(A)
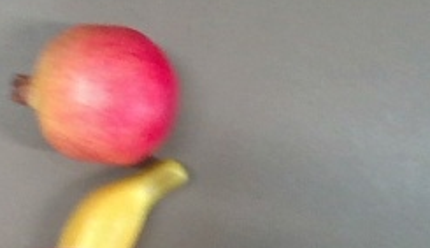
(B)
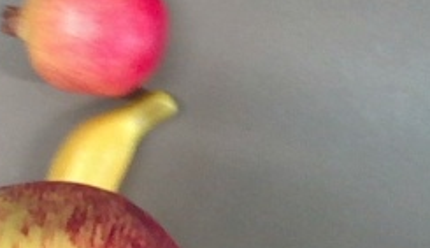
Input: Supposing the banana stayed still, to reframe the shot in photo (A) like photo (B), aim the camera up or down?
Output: Down.
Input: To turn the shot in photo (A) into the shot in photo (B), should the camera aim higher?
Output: No.
